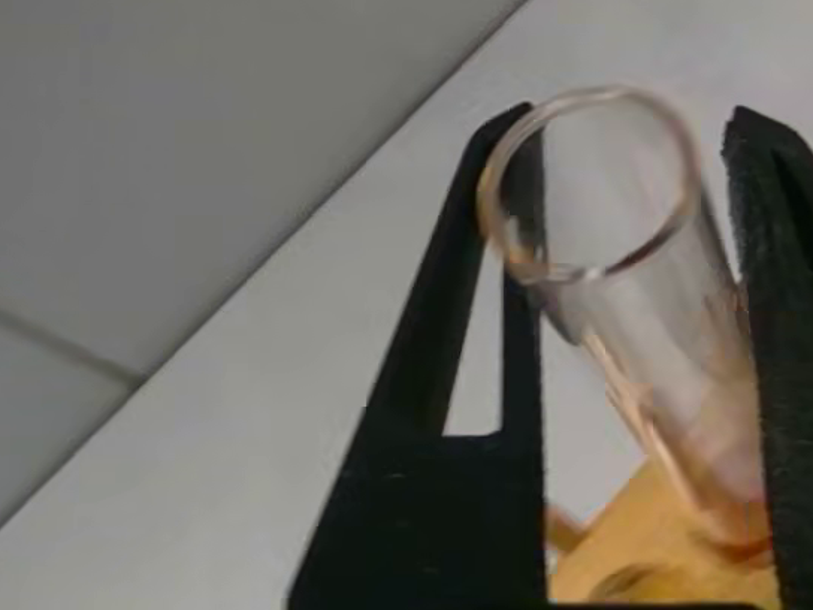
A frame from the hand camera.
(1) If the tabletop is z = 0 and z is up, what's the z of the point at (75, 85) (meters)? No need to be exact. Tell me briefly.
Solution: Its height is 0.10 meters.
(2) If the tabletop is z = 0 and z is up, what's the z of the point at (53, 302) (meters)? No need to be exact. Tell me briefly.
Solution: It's 0.05 meters up.
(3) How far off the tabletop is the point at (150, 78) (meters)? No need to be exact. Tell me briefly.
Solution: Its height is 0.09 meters.
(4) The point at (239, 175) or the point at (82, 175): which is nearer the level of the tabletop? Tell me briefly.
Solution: The point at (239, 175) is lower.
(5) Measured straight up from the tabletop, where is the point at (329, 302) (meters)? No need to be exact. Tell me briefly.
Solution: Its height is 0.00 meters.
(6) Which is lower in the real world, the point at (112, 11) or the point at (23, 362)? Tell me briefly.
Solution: It's the point at (23, 362).
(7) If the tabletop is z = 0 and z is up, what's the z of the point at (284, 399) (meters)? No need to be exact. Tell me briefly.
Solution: It's 0.00 meters up.
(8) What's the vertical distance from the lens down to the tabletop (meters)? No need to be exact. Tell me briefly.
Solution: It's 0.25 meters up.
